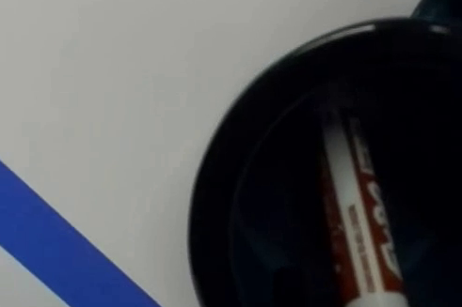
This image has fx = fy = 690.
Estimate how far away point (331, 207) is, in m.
0.190
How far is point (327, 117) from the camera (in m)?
0.204
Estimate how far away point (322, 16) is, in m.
0.233
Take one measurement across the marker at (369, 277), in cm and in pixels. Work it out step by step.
Physical size ≈ 1.6 cm
Endpoints: (339, 285), (399, 270)
Size in pixels = √((399 - 339)² + (285 - 270)²) = 62 px
